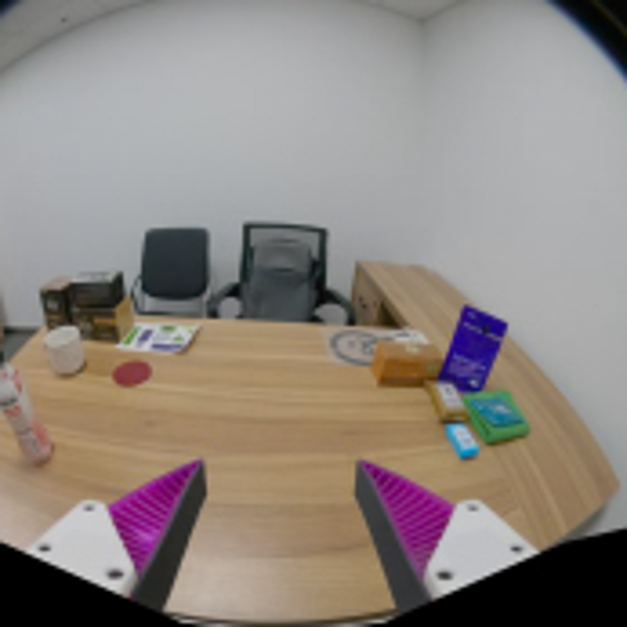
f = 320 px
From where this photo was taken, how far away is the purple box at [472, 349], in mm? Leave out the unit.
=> 672
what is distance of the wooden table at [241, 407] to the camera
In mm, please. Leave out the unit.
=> 560
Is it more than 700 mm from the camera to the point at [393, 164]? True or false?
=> True.
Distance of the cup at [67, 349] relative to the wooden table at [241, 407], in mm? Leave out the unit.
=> 398
